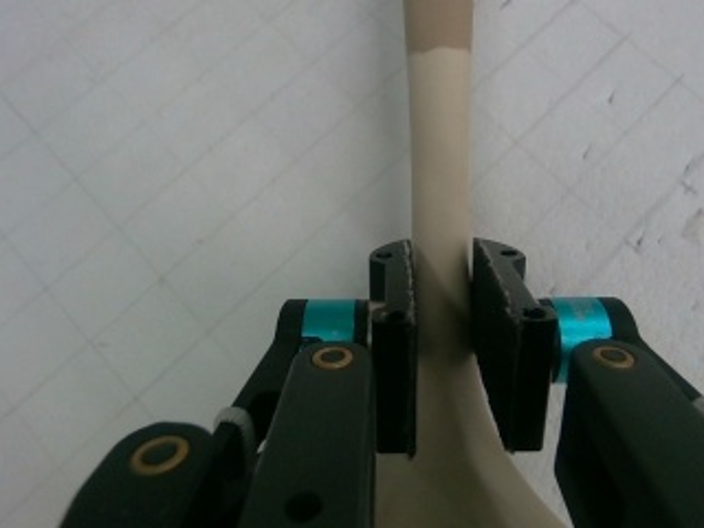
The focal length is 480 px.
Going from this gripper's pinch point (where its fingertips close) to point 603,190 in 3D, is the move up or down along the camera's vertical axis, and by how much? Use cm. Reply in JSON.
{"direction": "up", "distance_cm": 2.7}

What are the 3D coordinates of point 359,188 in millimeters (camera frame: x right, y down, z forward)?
(2, -21, 131)

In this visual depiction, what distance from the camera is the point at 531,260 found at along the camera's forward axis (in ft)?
0.402

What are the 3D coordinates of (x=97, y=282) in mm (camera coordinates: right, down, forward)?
(-67, 5, 132)

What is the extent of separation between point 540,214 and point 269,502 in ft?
0.344

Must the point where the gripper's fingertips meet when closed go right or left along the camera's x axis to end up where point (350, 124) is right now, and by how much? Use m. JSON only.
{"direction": "left", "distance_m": 0.019}

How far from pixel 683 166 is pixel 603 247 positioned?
0.111 feet

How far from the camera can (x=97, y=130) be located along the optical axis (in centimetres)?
14.2

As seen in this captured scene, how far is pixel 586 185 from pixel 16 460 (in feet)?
0.530

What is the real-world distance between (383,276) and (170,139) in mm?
86

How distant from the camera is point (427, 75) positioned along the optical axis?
0.099m

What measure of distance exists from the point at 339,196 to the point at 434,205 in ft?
0.137

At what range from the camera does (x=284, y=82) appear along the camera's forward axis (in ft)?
0.459

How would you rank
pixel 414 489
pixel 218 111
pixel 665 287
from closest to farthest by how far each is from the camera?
pixel 414 489 → pixel 665 287 → pixel 218 111

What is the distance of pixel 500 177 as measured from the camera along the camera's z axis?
12.8 cm

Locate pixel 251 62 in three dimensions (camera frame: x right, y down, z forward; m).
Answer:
(-0.029, -0.059, 0.142)

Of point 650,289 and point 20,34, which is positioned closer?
point 650,289

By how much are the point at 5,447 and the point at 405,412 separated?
10.9cm

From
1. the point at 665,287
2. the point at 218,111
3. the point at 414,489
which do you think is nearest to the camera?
the point at 414,489

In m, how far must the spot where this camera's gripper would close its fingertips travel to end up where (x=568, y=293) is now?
0.039

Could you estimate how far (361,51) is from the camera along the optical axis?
0.459 feet

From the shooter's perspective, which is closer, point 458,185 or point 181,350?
point 458,185

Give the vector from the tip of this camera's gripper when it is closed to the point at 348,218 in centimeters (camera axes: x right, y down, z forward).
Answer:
(-1.9, -1.9, 1.8)

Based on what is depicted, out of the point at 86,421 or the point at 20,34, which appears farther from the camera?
the point at 20,34

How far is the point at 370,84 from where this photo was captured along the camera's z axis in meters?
0.137

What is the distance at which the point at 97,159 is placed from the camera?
0.140 meters

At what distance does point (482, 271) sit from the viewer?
3.40 inches
